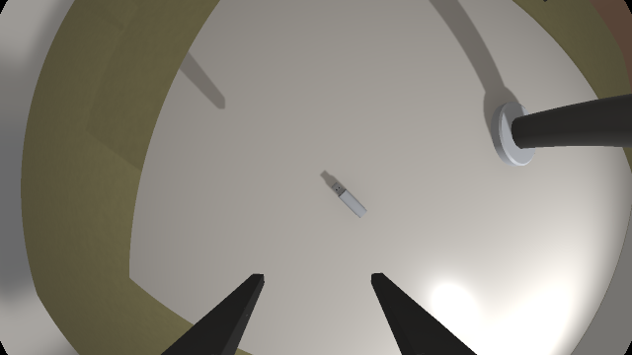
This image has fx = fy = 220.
**Question:** depth from camera for point 163,115
**Answer:** approx. 25.1 cm

**Question:** Please report the distance between the lens and point 397,79.
**Answer:** approx. 23.3 cm

**Question:** Could you tell me how far apart point 163,115 and the plug near 350,200 really are?
**Answer:** approx. 27.4 cm

**Question:** Determine whether the plug near 350,200 is positioned at a distance of less than 50 cm from the camera.
**Answer:** yes

**Question:** How far is point 349,209 from where the picture was taken?
**Answer:** approx. 24.2 cm

